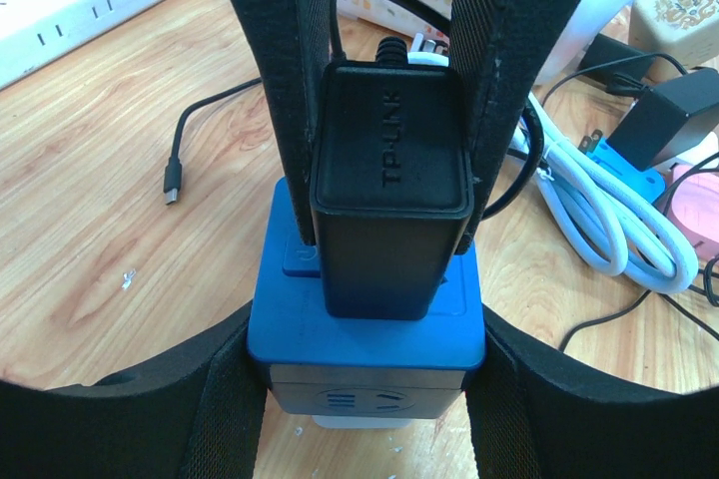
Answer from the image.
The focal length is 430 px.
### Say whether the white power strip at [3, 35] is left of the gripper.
Yes

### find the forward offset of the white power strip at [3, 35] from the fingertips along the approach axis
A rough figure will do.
Around 6 inches

